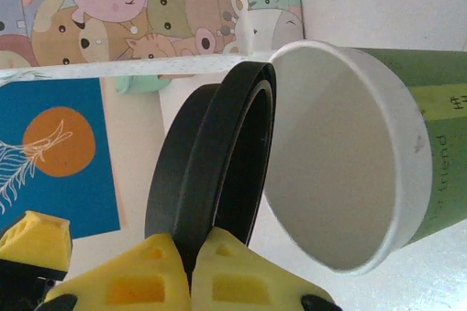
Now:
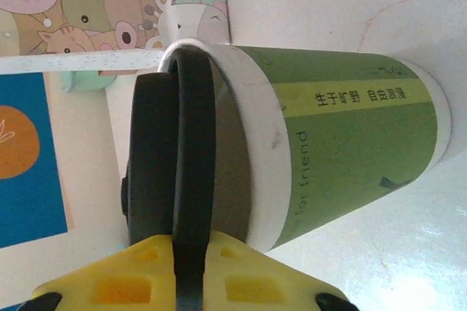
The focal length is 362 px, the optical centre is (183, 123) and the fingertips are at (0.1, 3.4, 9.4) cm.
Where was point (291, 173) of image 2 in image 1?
[431, 178]
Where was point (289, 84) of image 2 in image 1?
[424, 88]
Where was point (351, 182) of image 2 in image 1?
out of view
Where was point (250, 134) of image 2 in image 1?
[393, 139]
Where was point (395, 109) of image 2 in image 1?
out of view
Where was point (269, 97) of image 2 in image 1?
[408, 101]
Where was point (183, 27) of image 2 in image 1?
[258, 32]
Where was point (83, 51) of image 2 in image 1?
[166, 57]
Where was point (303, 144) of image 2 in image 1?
[443, 148]
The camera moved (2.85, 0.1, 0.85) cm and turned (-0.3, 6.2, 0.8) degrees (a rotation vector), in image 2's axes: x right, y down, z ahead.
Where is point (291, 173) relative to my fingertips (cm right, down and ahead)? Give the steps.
In image 1: (431, 178)
Lens distortion: small
Without the rotation = (431, 178) rotated by (0.3, -6.2, -0.8) degrees = (378, 170)
Parallax in x = 378 - 291 = 87 px
Pixels from centre = 378 - 183 = 195 px
Depth = (focal length × move right - pixels from centre × move ahead) / parallax = (362 × 2.85 - 195 × 0.85) / 87 = (1031.7 - 165.75) / 87 = 865.95 / 87 = 10.0 cm
Right of the camera = (x - centre x) × depth / focal length = (291 - 183) × 10.0 / 362 = 3.0 cm
Down from the camera = (y - centre y) × depth / focal length = (173 - 123) × 10.0 / 362 = 1.4 cm
Offset = (right, down, depth) - fingertips = (3.0, 1.4, 10.0) - (0.1, 3.4, 9.4) = (2.9, -2.0, 0.6) cm
Between the fingers? maybe
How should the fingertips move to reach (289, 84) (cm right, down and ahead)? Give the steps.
In image 1: (424, 88)
Lens distortion: small
Without the rotation = (424, 88) rotated by (0.3, -6.2, -0.8) degrees = (371, 85)
Parallax in x = 371 - 289 = 82 px
Pixels from centre = 371 - 183 = 188 px
Depth = (focal length × move right - pixels from centre × move ahead) / parallax = (362 × 2.85 - 188 × 0.85) / 82 = (1031.7 - 159.8) / 82 = 871.9 / 82 = 10.6 cm
Right of the camera = (x - centre x) × depth / focal length = (289 - 183) × 10.6 / 362 = 3.1 cm
Down from the camera = (y - centre y) × depth / focal length = (84 - 123) × 10.6 / 362 = -1.1 cm
Offset = (right, down, depth) - fingertips = (3.1, -1.1, 10.6) - (0.1, 3.4, 9.4) = (3.0, -4.5, 1.2) cm
Between the fingers? no
